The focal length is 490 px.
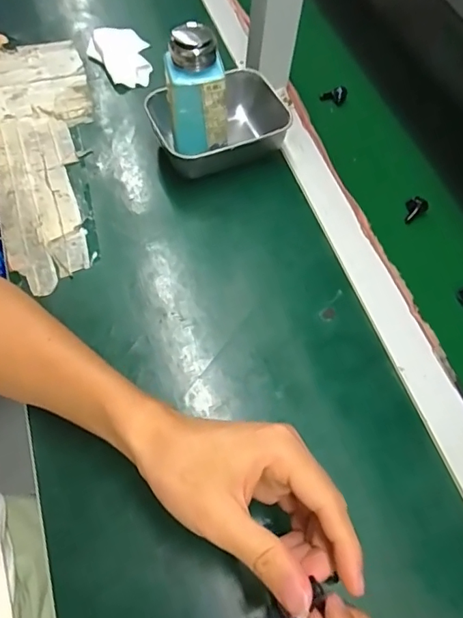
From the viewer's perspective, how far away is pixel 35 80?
1.895 feet

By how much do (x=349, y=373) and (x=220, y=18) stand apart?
0.511m

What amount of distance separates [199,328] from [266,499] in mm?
170

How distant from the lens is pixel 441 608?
0.326m

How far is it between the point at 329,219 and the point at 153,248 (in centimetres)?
18.3

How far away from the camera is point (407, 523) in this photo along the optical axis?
0.353 meters

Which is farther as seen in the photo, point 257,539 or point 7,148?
point 7,148

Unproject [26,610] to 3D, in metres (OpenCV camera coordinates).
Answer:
(-0.189, 0.278, 0.450)

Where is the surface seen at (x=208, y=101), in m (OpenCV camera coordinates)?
(-0.021, -0.190, 0.447)

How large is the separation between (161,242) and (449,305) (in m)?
0.282

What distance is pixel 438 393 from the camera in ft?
1.329

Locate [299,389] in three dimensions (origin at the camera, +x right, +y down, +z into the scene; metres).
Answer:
(0.056, 0.066, 0.402)

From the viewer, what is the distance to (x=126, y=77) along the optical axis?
1.901 feet

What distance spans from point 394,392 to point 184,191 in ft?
0.938

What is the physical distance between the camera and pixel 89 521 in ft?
1.162

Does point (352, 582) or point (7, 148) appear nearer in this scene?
point (352, 582)

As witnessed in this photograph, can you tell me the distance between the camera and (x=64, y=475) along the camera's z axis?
36.2 cm

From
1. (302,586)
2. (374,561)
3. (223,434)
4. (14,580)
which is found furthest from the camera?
(14,580)

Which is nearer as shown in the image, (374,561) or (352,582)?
(352,582)

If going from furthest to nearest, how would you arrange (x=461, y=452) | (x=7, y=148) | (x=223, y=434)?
(x=7, y=148), (x=461, y=452), (x=223, y=434)

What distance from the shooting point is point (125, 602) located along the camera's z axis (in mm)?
332

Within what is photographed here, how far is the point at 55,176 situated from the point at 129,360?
225 millimetres

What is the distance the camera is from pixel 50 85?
0.574 metres
